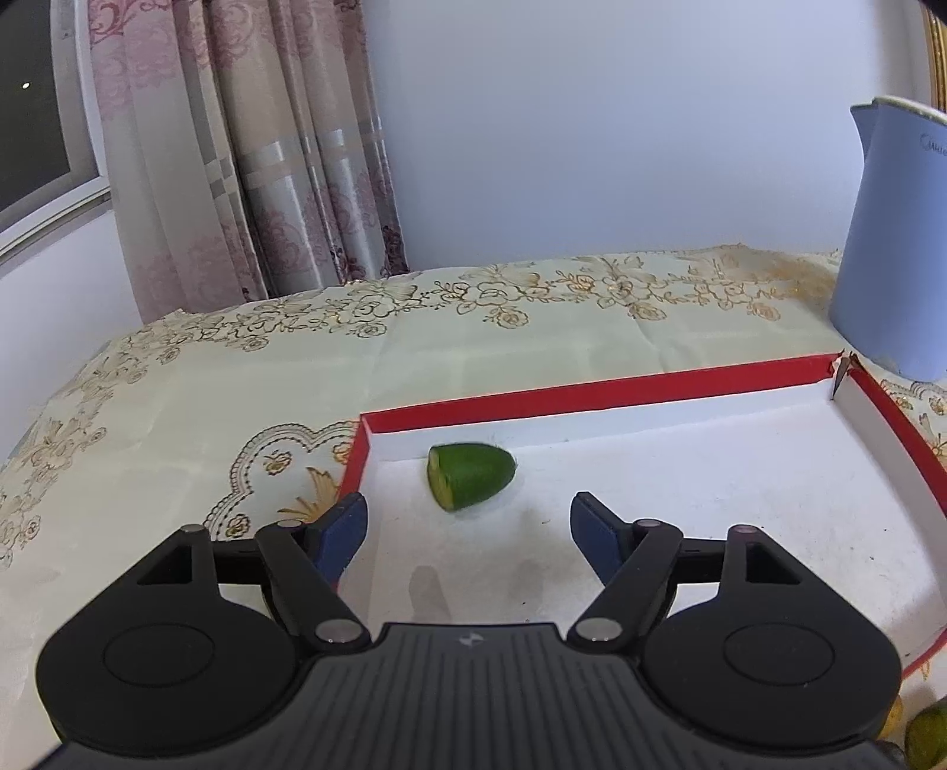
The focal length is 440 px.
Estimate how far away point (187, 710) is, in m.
0.038
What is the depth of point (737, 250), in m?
0.448
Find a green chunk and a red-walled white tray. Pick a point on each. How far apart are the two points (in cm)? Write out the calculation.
Green chunk: at (465, 474), depth ~ 20.6 cm
Red-walled white tray: at (764, 445), depth ~ 21.5 cm
Offset across the image ~ 17.2 cm
Depth offset = 21.5 - 20.6 = 0.9 cm
Total distance = sqrt(offset across the image**2 + depth offset**2) = sqrt(17.2**2 + 0.9**2) = 17.2 cm
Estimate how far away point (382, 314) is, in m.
0.397
